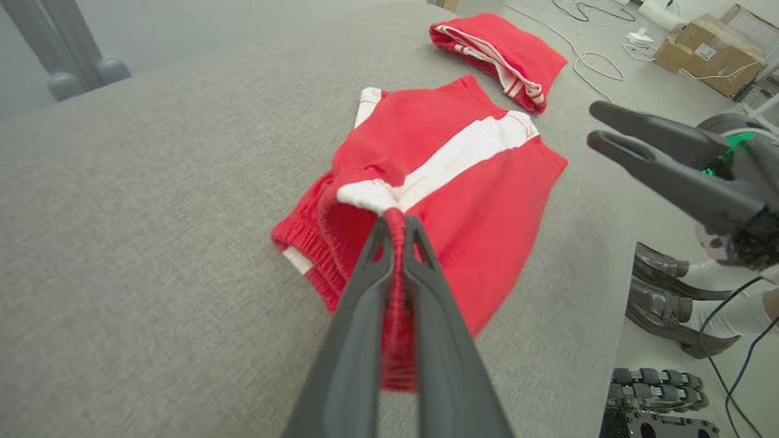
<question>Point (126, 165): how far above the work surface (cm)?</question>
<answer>0.0</answer>
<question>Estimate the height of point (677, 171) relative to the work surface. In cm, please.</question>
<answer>10.8</answer>
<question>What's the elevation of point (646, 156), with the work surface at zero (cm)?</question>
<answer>10.5</answer>
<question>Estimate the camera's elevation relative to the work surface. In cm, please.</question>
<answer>17.5</answer>
